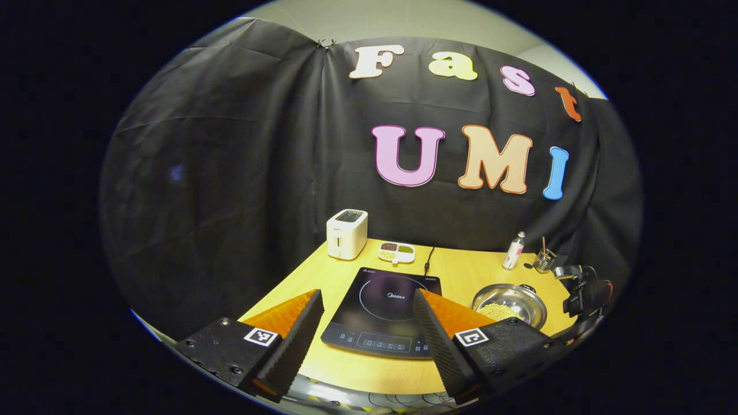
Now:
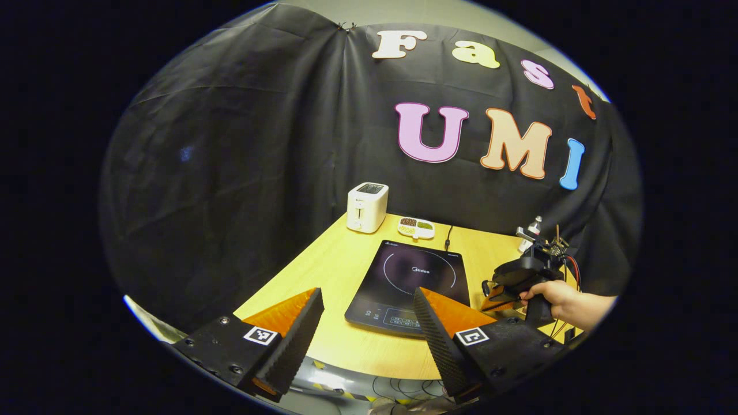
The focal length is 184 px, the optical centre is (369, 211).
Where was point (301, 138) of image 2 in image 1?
[281, 166]
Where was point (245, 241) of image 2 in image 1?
[232, 268]
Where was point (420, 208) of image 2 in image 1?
[400, 232]
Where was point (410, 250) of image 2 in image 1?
[387, 276]
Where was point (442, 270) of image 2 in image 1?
hidden
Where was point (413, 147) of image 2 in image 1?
[391, 172]
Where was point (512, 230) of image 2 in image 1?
[496, 247]
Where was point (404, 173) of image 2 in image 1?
[383, 197]
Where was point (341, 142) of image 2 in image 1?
[320, 168]
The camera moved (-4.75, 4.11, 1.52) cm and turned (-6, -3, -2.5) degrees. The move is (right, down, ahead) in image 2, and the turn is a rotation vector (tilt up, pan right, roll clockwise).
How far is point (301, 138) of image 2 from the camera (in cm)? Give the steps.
Same point in image 1: (281, 166)
Lens distortion: too large to triangulate
Depth by eye ~ 68.8 cm
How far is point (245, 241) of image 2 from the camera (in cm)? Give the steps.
Same point in image 1: (232, 268)
Lens distortion: too large to triangulate
Depth by eye ~ 56.0 cm
